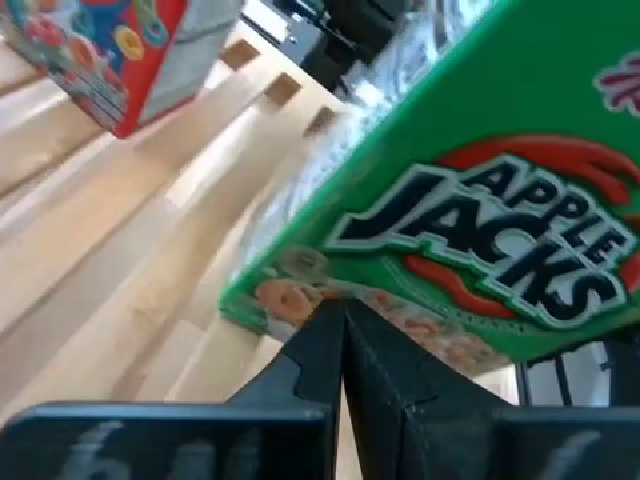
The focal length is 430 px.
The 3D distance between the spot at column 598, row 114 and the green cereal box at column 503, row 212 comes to 2.2 centimeters.
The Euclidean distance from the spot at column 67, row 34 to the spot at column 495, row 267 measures 13.0 centimeters.
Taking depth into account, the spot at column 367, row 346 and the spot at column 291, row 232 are 3.1 centimeters apart.
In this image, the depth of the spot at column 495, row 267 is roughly 8.9 centimeters.
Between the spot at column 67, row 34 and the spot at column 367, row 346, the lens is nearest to the spot at column 367, row 346.
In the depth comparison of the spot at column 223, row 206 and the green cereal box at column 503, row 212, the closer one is the green cereal box at column 503, row 212.
